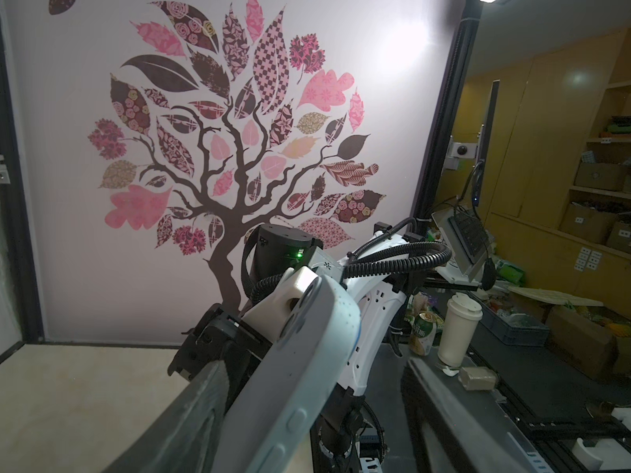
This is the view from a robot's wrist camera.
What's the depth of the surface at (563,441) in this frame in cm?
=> 64 cm.
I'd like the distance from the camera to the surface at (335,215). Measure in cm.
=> Roughly 74 cm from the viewpoint.
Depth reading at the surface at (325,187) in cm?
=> About 71 cm.
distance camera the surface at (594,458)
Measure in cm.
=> Estimated at 59 cm.
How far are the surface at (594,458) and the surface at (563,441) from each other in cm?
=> About 5 cm.
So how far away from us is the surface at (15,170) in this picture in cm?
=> Roughly 60 cm.
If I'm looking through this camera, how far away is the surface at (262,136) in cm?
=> Close to 66 cm.
